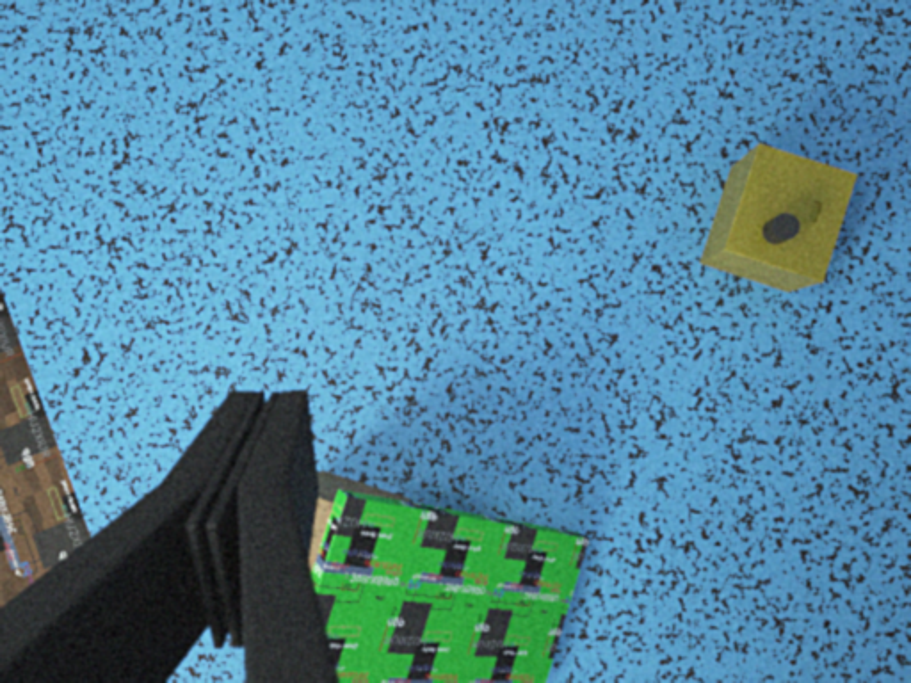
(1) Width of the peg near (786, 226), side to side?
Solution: ~0.014 m
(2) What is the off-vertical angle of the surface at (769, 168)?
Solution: ~90°
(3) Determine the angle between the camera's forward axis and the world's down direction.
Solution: ~4°
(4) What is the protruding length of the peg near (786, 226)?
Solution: ~0.012 m
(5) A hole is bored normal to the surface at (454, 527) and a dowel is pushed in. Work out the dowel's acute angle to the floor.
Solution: ~55°
